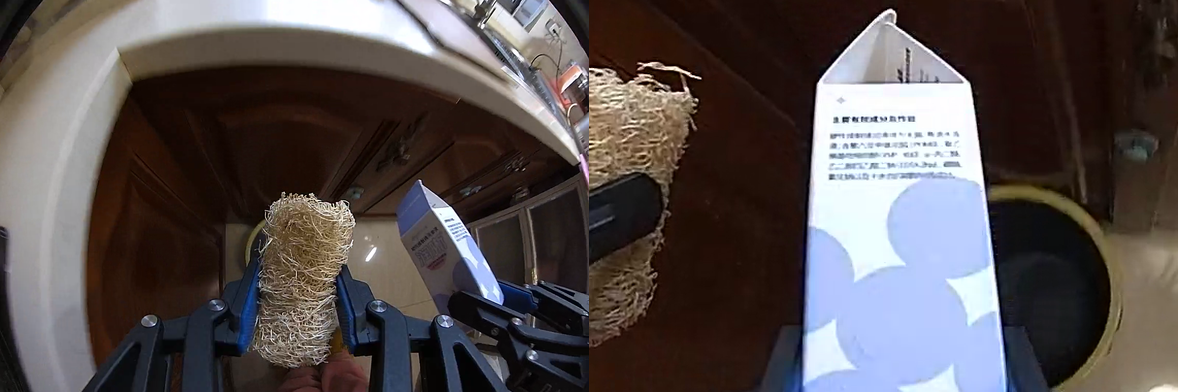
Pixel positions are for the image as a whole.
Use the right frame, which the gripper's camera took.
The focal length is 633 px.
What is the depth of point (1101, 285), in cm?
71.2
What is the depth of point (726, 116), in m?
0.523
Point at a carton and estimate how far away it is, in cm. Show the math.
Position in the image: (899, 275)
Edges: (806, 255), (992, 249)
Size in the image = sqrt((992 - 806)^2 + (255 - 249)^2) = 186 px
Physical size: about 3.5 cm
Depth = focal length * physical size / size in the image = 633 * 3.5 / 186 = 11.9 cm
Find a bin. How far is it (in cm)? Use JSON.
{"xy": [1055, 284], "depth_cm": 85.4}
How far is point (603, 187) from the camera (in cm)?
15.7
